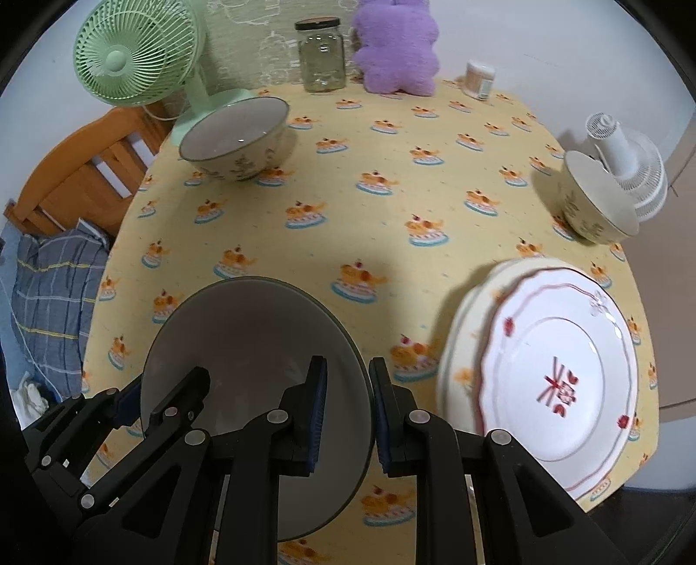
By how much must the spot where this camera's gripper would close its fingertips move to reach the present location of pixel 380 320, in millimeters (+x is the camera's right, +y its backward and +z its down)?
(26, -75, -19)

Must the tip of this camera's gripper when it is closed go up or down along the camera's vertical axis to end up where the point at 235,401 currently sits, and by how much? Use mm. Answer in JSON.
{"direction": "down", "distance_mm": 26}

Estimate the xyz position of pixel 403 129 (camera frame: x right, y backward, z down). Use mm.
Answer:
(77, -300, -224)

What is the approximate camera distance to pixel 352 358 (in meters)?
0.103

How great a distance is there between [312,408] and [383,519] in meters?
0.145

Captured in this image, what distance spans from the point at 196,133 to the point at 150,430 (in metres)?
0.305

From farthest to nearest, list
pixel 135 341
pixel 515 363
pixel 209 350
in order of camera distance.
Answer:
pixel 135 341, pixel 515 363, pixel 209 350

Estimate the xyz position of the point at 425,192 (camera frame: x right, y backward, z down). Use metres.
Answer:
(0.082, -0.253, -0.108)

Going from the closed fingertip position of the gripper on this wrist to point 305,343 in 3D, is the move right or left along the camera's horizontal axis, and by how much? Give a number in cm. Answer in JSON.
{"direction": "left", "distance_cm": 2.1}

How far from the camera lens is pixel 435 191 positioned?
0.831 ft

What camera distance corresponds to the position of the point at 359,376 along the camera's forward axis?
0.100m

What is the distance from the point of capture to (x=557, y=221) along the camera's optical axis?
0.774 ft

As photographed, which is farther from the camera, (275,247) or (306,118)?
(306,118)

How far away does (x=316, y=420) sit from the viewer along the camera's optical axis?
7.8 centimetres

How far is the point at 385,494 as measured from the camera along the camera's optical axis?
0.153 m

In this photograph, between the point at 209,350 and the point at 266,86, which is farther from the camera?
the point at 266,86

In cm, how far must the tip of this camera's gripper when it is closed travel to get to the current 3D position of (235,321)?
6.6

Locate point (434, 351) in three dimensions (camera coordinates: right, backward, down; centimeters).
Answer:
(6.7, -19.2, 4.1)

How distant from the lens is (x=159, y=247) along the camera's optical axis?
0.811ft

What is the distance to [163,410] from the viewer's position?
9.4cm

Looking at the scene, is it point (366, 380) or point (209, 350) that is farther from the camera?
point (209, 350)

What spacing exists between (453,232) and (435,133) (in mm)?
171

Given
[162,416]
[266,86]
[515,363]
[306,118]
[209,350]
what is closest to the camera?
[162,416]

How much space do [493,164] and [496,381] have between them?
0.275 metres

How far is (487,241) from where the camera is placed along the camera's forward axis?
0.746ft

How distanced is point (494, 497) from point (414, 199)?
25.4 centimetres

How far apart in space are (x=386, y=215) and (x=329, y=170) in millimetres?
89
